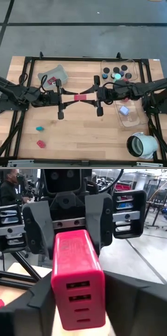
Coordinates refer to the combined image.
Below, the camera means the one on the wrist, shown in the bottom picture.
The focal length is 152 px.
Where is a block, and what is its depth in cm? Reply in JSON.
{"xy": [76, 278], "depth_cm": 7.5}
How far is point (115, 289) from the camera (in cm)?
7.9
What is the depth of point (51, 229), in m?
0.138
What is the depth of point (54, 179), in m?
0.182
